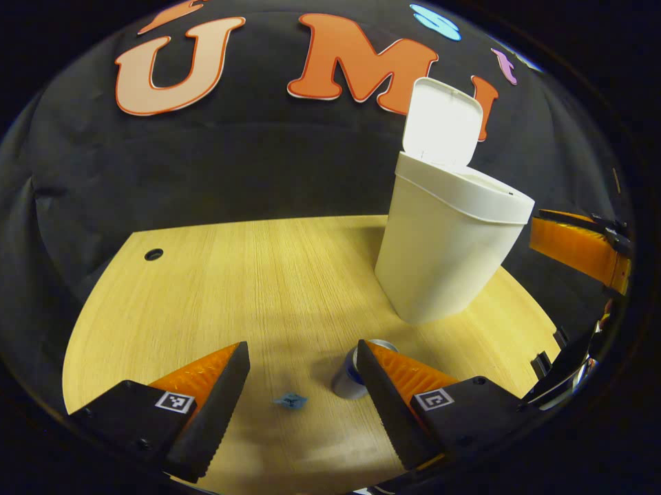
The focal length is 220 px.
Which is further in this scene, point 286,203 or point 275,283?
point 286,203

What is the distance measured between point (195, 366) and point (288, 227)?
507mm

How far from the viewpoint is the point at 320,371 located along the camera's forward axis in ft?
0.881

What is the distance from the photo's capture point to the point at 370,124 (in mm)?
481

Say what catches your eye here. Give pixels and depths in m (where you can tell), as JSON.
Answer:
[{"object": "can", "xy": [351, 374]}, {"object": "small blue scrap", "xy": [290, 399]}, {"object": "wooden worktop", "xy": [246, 288], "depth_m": 0.381}]

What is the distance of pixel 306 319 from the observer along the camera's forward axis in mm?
346

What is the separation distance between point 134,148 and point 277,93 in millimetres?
363

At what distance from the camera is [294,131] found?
44.5 centimetres

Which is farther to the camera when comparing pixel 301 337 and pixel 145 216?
pixel 145 216

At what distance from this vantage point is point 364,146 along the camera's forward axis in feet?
1.731

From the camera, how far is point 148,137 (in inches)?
12.15

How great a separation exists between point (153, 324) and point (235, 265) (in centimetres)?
21.8

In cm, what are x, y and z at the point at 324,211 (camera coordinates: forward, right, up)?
(65.4, -1.6, 12.3)

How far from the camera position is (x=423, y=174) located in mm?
270

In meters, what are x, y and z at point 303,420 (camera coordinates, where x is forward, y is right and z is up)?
(0.197, -0.023, -0.250)

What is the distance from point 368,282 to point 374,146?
402 mm

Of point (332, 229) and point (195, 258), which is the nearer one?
point (195, 258)

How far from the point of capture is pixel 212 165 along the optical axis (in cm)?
43.6
